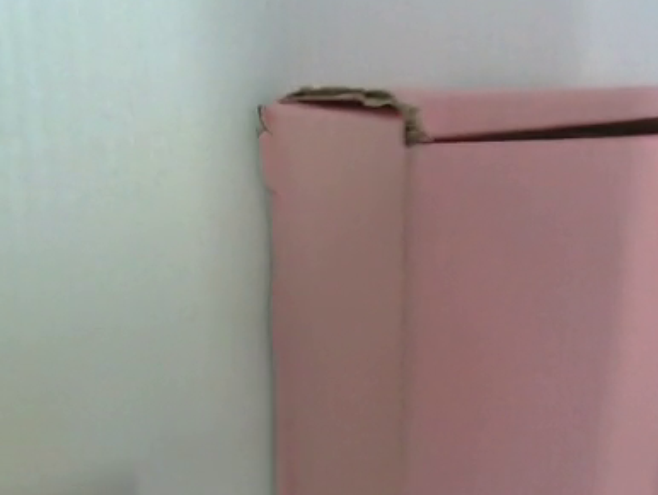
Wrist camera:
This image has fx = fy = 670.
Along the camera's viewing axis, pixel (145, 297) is 0.113 m out.
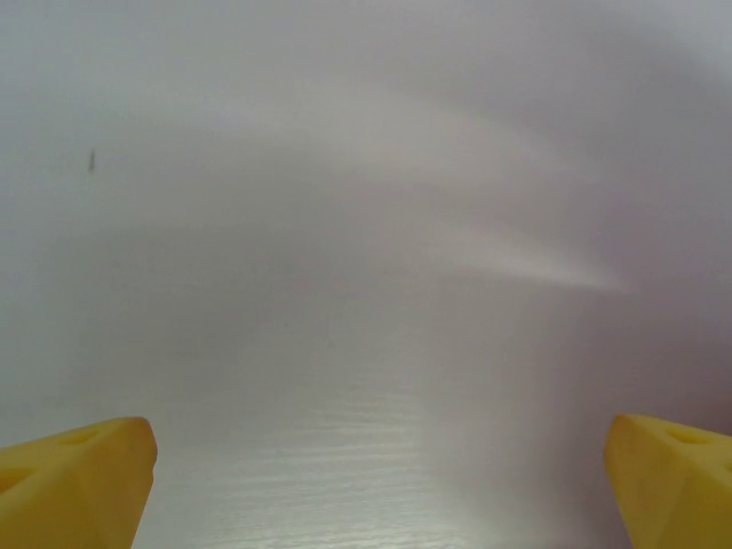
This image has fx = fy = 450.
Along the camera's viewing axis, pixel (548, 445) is 0.179 m out.
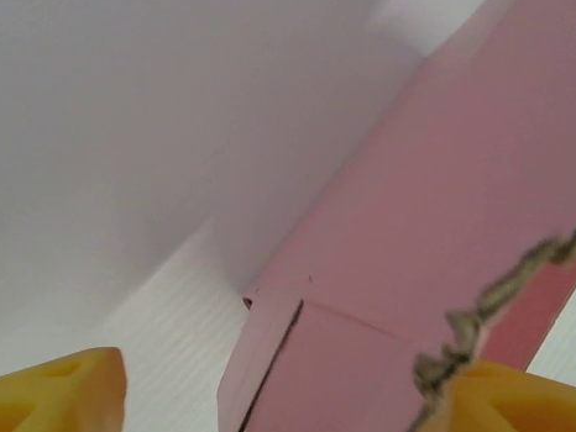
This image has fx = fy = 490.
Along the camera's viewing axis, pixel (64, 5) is 0.195 m out.
